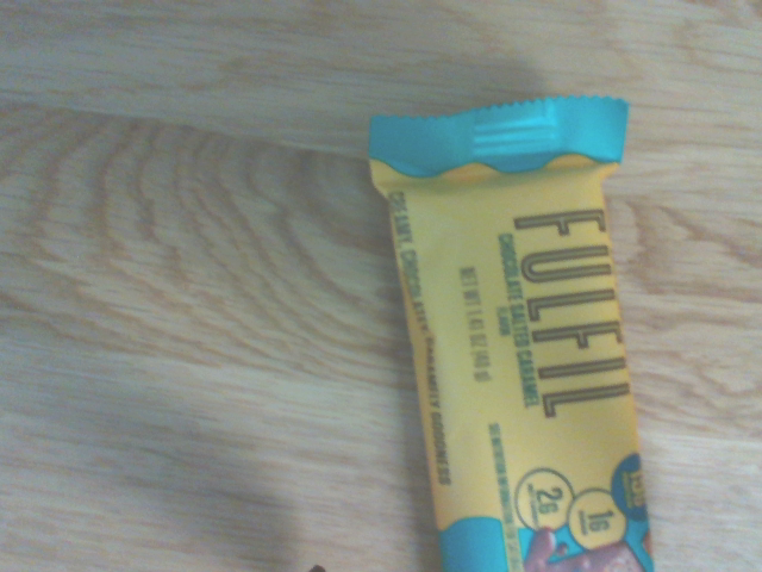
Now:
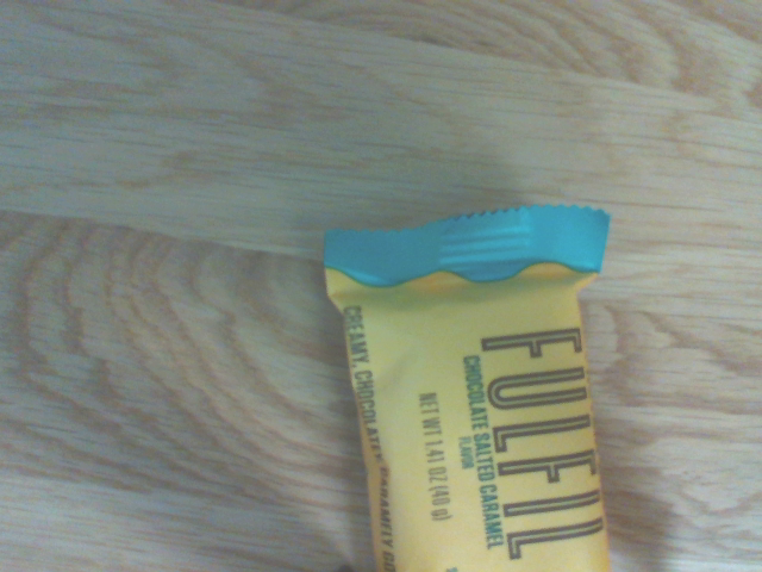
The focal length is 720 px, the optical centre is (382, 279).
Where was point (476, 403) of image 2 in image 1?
[511, 277]
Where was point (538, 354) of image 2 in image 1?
[566, 232]
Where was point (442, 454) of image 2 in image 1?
[482, 323]
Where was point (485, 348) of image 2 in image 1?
[517, 227]
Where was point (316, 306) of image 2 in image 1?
[362, 201]
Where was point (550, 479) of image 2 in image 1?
[580, 345]
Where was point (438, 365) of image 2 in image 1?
[478, 244]
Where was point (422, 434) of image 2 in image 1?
[463, 304]
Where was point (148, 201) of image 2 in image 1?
[208, 105]
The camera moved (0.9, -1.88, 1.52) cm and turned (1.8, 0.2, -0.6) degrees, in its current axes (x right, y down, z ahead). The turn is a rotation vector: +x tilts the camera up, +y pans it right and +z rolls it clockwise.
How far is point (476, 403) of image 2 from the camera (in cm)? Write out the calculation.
Match in image 1: (511, 277)
Lens distortion: small
Corrected for the turn = (511, 277) rotated by (-1.8, -0.2, 0.6) degrees = (508, 301)
Shift in y = 301 - 403 = -102 px
Pixels from centre = 301 - 279 = 22 px
Depth = (focal length × move down - pixels from centre × move ahead) / shift = (720 × (-1.88) - 22 × 1.52) / (-102) = (-1353.6 - 33.44) / (-102) = -1387.04 / (-102) = 13.6 cm
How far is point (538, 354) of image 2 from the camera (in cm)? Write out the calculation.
Match in image 1: (566, 232)
Lens distortion: small
Corrected for the turn = (566, 232) rotated by (-1.8, -0.2, 0.6) degrees = (563, 257)
Shift in y = 257 - 354 = -97 px
Pixels from centre = 257 - 279 = -22 px
Depth = (focal length × move down - pixels from centre × move ahead) / shift = (720 × (-1.88) - (-22) × 1.52) / (-97) = (-1353.6 - (-33.44)) / (-97) = -1320.16 / (-97) = 13.6 cm
